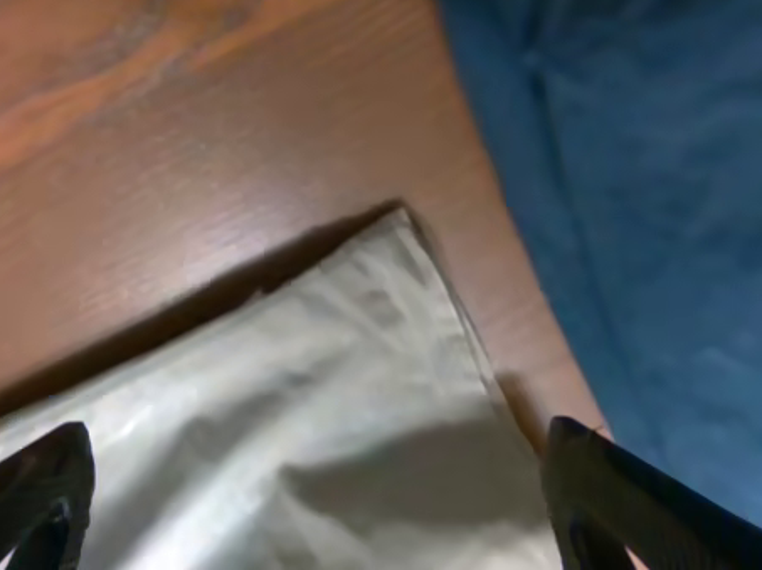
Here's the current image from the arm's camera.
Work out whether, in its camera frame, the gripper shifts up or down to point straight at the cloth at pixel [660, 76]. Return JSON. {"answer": "up"}
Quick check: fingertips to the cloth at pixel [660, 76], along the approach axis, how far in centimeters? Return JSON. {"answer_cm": 10.7}
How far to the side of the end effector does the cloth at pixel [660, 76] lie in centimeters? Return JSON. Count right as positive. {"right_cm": 10.8}
